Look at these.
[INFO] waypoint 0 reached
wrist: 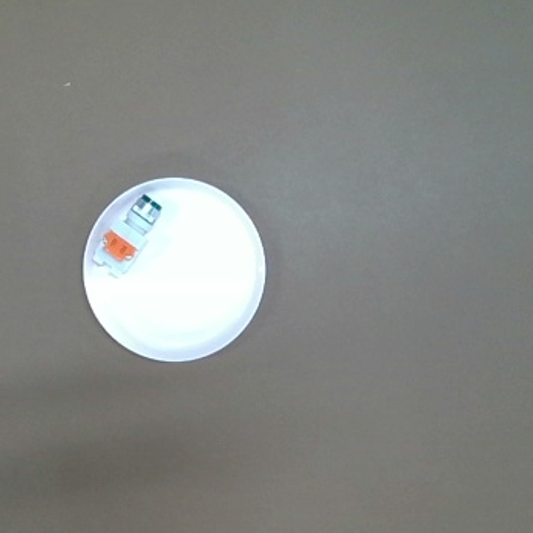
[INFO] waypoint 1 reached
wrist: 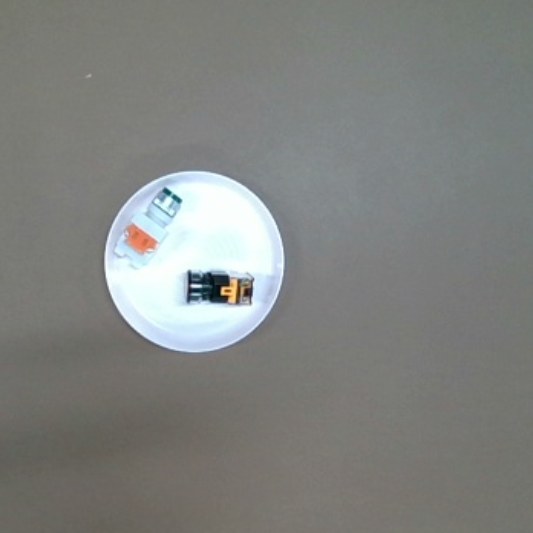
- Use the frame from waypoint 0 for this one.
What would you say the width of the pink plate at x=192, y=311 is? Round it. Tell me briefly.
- Probably around 7 inches.
